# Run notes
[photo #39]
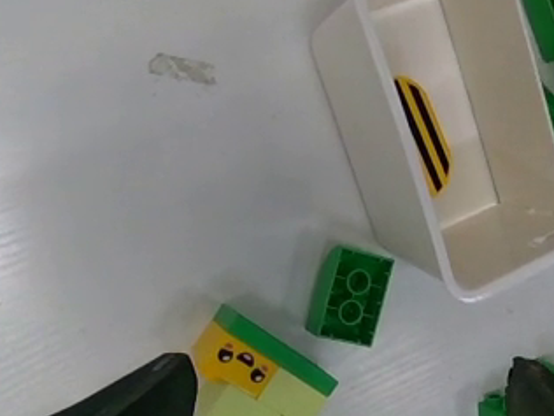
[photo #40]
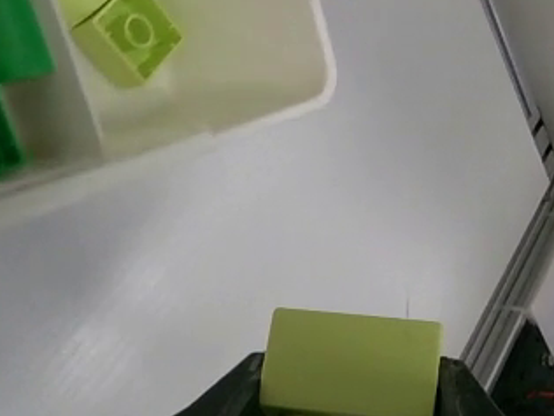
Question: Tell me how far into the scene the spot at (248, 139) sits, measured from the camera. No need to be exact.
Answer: Approx. 37 cm

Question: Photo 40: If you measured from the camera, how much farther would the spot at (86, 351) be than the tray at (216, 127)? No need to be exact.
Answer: Approx. 5 cm

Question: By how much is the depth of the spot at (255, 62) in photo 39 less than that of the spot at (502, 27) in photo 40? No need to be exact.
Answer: 22 cm

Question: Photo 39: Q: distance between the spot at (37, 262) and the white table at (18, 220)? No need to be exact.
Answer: Approx. 2 cm

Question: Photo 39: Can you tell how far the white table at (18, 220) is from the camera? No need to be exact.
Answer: Approx. 32 cm

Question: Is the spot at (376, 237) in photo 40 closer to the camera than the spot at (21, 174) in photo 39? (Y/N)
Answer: N

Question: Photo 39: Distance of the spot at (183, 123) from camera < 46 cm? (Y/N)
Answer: Y

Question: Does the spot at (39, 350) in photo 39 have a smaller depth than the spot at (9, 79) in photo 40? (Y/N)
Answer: N

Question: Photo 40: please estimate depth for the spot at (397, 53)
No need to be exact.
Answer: Approx. 46 cm

